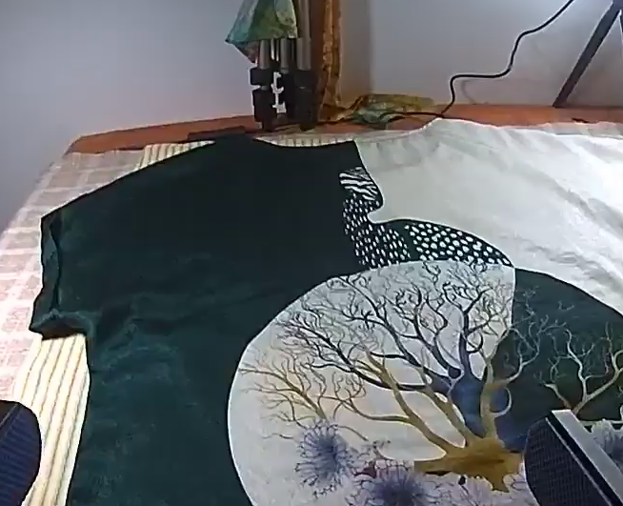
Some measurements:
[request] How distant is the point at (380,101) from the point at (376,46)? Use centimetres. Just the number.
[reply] 6.6
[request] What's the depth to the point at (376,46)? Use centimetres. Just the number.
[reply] 64.8
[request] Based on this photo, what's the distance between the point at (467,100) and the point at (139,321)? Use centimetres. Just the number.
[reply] 49.3
